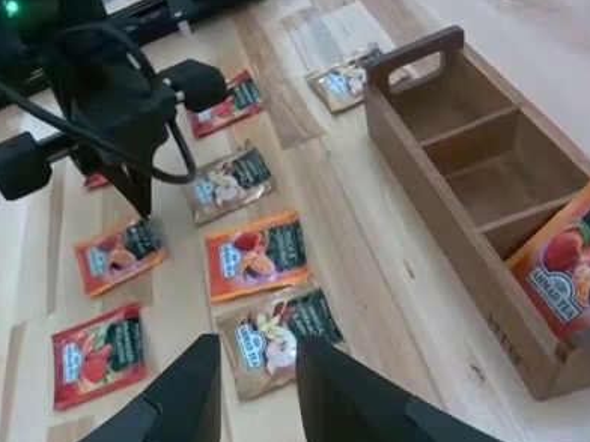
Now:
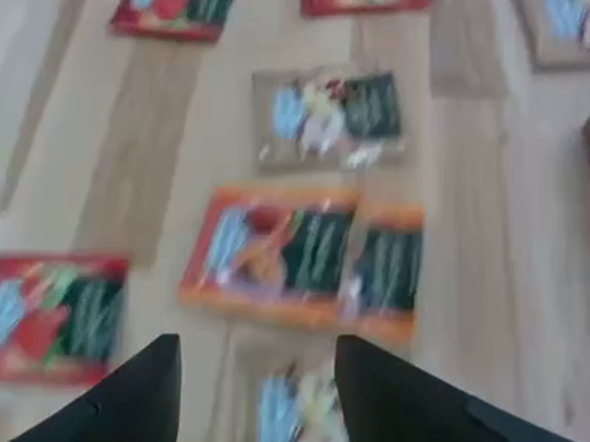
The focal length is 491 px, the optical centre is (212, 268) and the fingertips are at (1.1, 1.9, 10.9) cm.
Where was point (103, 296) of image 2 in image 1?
[128, 329]
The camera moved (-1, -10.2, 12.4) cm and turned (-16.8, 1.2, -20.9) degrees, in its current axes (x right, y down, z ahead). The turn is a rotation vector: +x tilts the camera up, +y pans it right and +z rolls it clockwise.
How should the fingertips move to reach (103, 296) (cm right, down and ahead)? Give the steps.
In image 1: (128, 329)
Lens distortion: small
Without the rotation = (128, 329) rotated by (16.8, -1.2, 20.9) degrees = (126, 150)
Shift in y = 150 - 296 = -146 px
Pixels from centre = 150 - 268 = -118 px
Depth = (focal length · move down - pixels from centre · move ahead) / shift = (491 · (-10.2) - (-118) · 12.4) / (-146) = (-5008.2 - (-1463.2)) / (-146) = -3545 / (-146) = 24.3 cm
Right of the camera = (x - centre x) · depth / focal length = (103 - 212) · 24.3 / 491 = -5.4 cm
Down from the camera = (y - centre y) · depth / focal length = (296 - 268) · 24.3 / 491 = 1.4 cm
From the fingertips = (right, down, depth) - fingertips = (-5.4, 1.4, 24.3) - (1.1, 1.9, 10.9) = (-6.5, -0.5, 13.4) cm
Is that point where the fingertips would close? no
